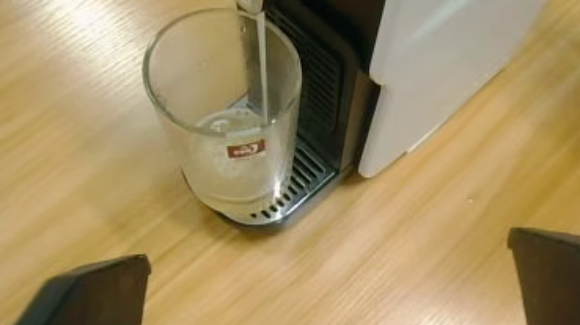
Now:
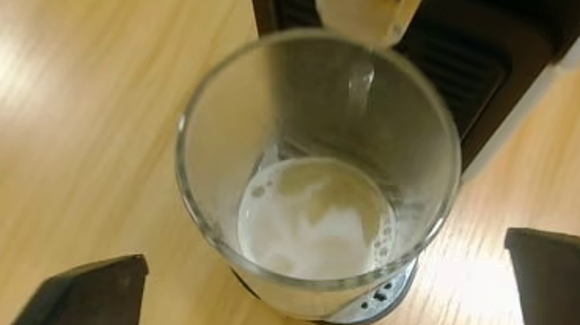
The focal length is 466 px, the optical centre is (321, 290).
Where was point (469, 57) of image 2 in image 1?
[326, 56]
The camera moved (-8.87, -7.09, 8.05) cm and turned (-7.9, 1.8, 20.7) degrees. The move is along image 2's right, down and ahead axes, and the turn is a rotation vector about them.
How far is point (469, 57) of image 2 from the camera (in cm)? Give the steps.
Same point in image 1: (326, 56)
Lens distortion: small
With the camera's turn undone = (326, 56) rotated by (7.9, -1.8, -20.7) degrees = (209, -13)
Parallax in x = 209 − 469 = -260 px
Pixels from centre = 209 − 321 = -112 px
Depth = (focal length × move right − pixels from centre × move ahead) / parallax = (466 × (-8.87) − (-112) × 8.05) / (-260) = (-4133.42 − (-901.6)) / (-260) = -3231.82 / (-260) = 12.4 cm
